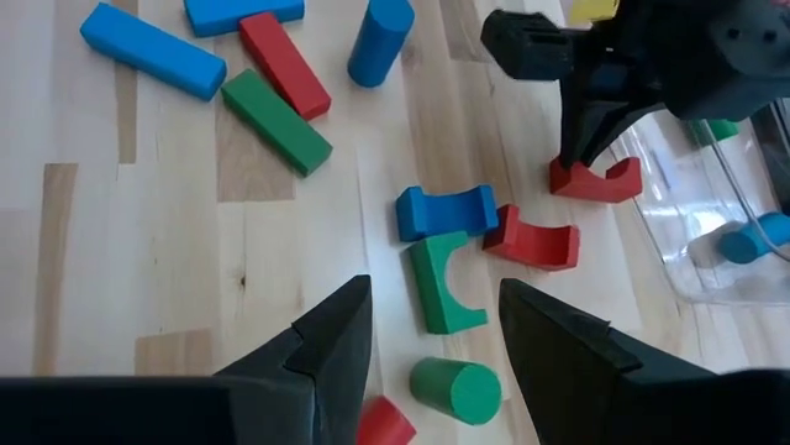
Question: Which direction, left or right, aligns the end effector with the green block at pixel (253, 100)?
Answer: I'm going with left.

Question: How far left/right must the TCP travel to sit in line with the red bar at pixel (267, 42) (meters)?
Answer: For the red bar at pixel (267, 42): 0.102 m to the left.

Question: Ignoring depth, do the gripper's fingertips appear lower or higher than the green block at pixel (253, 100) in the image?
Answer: The gripper's fingertips are lower in the image.

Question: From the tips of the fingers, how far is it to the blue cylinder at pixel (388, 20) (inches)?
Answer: The blue cylinder at pixel (388, 20) is 7.7 in away.

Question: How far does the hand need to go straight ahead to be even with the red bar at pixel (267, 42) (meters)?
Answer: I'd say 0.190 m.

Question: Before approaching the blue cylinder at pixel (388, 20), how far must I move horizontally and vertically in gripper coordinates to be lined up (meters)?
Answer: The sideways and vertical offset from the gripper's axis to the blue cylinder at pixel (388, 20) is 0.021 m to the left and 0.087 m up.

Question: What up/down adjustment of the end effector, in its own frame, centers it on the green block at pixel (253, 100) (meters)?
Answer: In the end effector's frame, the vertical correction needed to align with the green block at pixel (253, 100) is 0.041 m up.

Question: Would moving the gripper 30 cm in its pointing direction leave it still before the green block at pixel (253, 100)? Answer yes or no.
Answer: no

